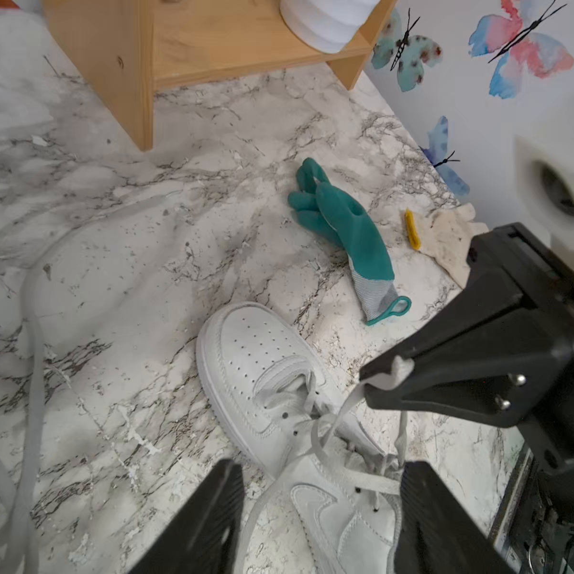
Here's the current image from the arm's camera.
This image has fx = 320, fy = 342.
Trimming the image from the bottom edge upward, which of the teal glove near (331, 214) or the shoe near (274, 395) stays visible longer?
A. the teal glove
B. the shoe
A
With pixel rows counted downward from the top edge, which has the smaller row number, the shoe near (274, 395) or the teal glove near (331, 214)?
A. the shoe
B. the teal glove
B
In a depth map where nearer surfaces are rendered brighter, which of the teal glove near (331, 214) or the shoe near (274, 395) would appear brighter?
A. the shoe
B. the teal glove
A
